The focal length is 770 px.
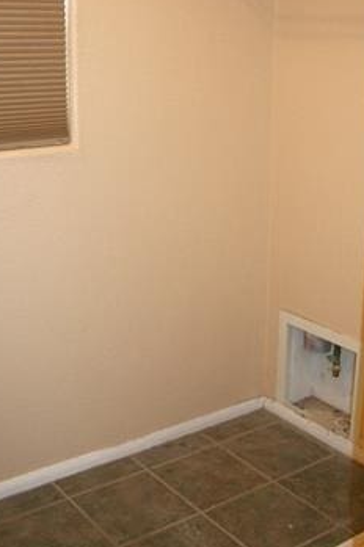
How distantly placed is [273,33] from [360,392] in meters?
1.37

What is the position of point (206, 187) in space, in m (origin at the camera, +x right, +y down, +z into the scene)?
(0.09, -0.32, 2.83)

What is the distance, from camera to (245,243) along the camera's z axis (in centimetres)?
301

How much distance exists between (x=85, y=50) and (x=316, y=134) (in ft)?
2.96

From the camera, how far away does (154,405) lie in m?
2.93

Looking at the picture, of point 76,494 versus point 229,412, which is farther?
point 229,412

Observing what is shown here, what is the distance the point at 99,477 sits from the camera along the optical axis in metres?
2.77

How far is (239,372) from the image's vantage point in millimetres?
3157

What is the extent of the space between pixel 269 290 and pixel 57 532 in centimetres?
123

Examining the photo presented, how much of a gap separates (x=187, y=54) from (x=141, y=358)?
110 cm

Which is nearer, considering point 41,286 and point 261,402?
point 41,286

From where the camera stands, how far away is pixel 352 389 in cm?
295

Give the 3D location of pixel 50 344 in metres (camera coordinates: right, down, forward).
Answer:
(-0.44, 0.23, 2.61)

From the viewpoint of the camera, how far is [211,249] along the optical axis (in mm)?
2911

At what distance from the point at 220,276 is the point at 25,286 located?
0.80 m

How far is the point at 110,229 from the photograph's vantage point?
2.63m

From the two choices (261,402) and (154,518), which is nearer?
(154,518)

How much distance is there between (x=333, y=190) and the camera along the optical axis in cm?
276

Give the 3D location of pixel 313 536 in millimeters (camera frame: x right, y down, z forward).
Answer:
(408, 818, 2455)

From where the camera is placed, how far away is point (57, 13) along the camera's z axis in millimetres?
2350

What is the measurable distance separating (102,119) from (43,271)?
53cm
